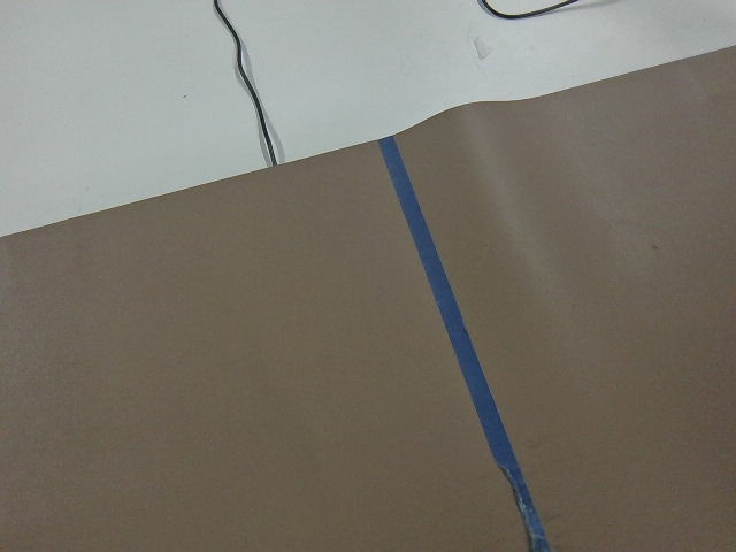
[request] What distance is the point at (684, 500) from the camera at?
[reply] The camera is separated from the point at (684, 500) by 24.9 centimetres.
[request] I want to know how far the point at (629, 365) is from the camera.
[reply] In this image, the depth of the point at (629, 365) is roughly 27.4 centimetres.
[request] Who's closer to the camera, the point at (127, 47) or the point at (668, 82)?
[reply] Comparing how far the point at (127, 47) and the point at (668, 82) are from the camera, the nearer is the point at (668, 82).
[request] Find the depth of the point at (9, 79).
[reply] Seen from the camera, the point at (9, 79) lies at a depth of 50.2 centimetres.
